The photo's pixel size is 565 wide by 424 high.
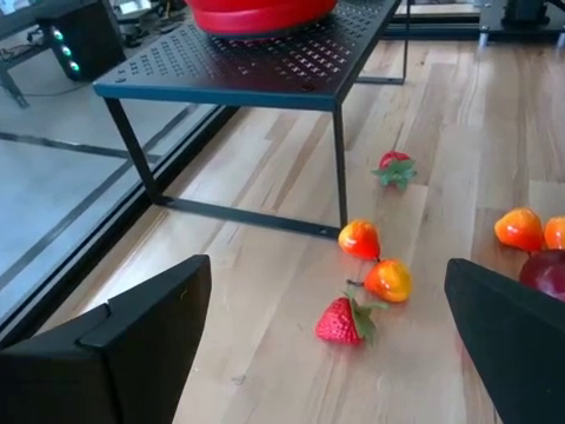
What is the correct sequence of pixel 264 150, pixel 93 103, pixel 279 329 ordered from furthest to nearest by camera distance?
pixel 93 103, pixel 264 150, pixel 279 329

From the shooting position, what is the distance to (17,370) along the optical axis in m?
0.042

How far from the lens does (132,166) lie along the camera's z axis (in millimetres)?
2034

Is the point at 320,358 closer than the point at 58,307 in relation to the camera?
Yes

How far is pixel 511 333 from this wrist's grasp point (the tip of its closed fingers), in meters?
0.046

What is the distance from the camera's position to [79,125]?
2.495 metres

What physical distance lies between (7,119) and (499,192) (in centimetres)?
326.6

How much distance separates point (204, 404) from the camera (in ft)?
0.827

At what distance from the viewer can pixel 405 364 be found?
249mm

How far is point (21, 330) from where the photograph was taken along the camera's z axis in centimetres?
31.1

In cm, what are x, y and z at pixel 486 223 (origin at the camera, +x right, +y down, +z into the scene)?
(17.8, 1.0, 32.5)

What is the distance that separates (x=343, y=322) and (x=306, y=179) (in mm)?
192

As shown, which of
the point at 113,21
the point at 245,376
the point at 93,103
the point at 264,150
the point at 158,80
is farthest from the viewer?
the point at 113,21

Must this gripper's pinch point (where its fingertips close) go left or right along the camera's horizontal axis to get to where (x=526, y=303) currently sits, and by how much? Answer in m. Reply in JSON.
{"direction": "right", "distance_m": 0.035}

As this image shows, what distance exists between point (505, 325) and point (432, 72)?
548mm

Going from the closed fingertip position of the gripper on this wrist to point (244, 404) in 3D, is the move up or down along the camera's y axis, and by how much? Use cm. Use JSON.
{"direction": "down", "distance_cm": 10.6}

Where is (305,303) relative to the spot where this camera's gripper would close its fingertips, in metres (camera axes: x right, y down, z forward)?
(0.004, 0.051, 0.188)

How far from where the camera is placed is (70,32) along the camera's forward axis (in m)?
2.853

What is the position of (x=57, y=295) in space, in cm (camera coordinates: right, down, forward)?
(-19.5, 7.2, 33.6)

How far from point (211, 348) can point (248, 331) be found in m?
0.030

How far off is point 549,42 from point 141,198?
2.050 feet

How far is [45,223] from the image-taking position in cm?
179.6

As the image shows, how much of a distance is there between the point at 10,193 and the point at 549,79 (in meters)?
2.357

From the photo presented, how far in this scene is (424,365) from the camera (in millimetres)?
246

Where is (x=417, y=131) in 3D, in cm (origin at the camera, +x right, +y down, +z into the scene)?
(16.0, -9.5, 44.5)

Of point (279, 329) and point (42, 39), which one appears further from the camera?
point (42, 39)

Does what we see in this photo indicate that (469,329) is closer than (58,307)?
Yes
